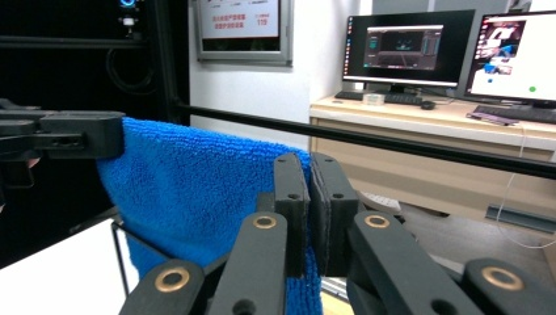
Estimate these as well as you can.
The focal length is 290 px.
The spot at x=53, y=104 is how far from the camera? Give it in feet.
4.0 feet.

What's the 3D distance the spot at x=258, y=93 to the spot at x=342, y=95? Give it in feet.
1.5 feet.

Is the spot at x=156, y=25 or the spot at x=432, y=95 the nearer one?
The spot at x=156, y=25.

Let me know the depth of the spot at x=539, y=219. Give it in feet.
3.5 feet.

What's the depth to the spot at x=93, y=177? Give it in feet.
5.1 feet.

